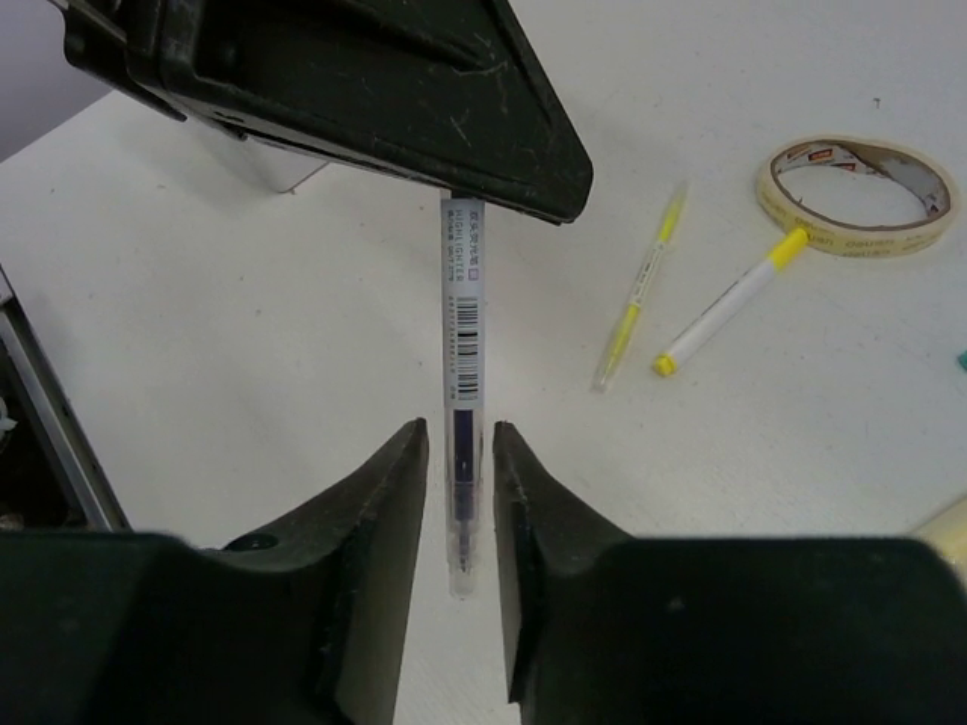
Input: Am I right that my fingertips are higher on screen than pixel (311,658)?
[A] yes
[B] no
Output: A
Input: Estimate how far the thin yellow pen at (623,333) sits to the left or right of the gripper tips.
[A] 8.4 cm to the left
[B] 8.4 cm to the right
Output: B
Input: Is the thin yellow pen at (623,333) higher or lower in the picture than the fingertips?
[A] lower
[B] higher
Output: B
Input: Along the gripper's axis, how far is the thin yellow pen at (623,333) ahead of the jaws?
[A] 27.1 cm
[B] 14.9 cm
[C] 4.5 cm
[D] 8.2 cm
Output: B
